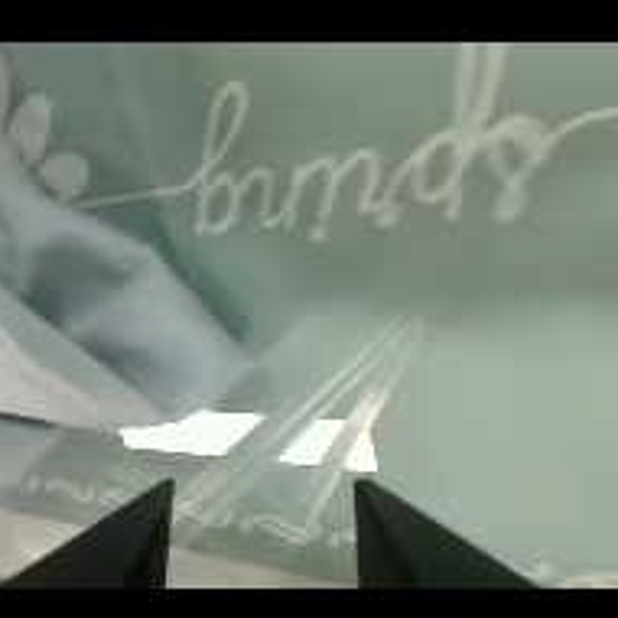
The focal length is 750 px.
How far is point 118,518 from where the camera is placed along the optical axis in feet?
0.521

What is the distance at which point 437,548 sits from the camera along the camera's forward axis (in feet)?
0.487

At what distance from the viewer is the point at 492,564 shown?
0.142m

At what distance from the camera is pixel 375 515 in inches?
6.75

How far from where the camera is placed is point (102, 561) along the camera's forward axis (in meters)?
0.135

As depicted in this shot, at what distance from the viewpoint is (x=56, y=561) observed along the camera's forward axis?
135 mm

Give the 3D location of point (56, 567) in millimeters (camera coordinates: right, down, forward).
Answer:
(-46, 47, 132)

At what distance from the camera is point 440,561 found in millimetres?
142

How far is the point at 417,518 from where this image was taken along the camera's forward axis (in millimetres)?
165

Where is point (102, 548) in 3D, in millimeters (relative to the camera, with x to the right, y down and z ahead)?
(-40, 47, 142)

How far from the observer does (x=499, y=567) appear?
141 mm
